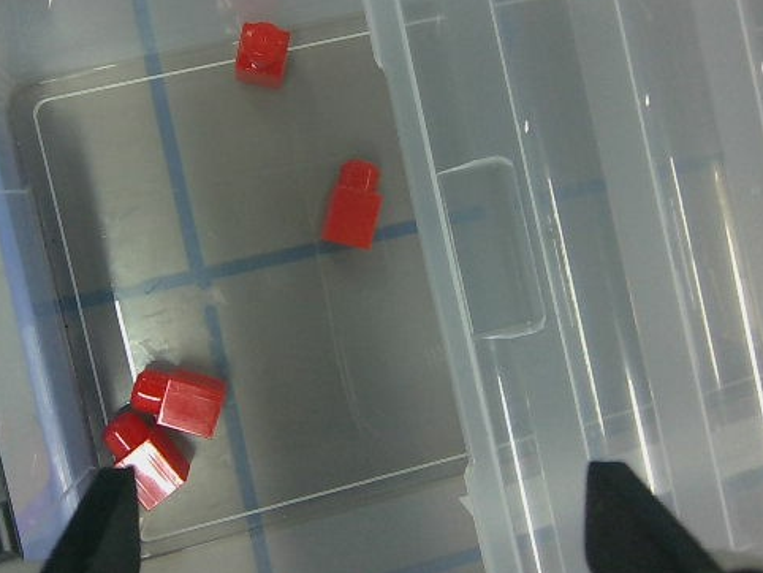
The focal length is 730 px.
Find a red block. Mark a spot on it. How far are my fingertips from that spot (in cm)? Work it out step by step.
Where the fingertips would meet: at (357, 479), depth: about 16.0 cm
Red block: at (186, 399), depth: about 45.6 cm
Ahead = object depth - fingertip depth = 45.6 - 16.0 = 29.6 cm
Right of the fingertips: about -8.3 cm
Down from the fingertips: about 5.6 cm
Straight-line distance = sqrt(ahead^2 + right^2 + down^2) = sqrt(29.6^2 + (-8.3)^2 + 5.6^2) = 31.2 cm
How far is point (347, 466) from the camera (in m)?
0.50
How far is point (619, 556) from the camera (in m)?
0.13
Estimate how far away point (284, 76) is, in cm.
49.9
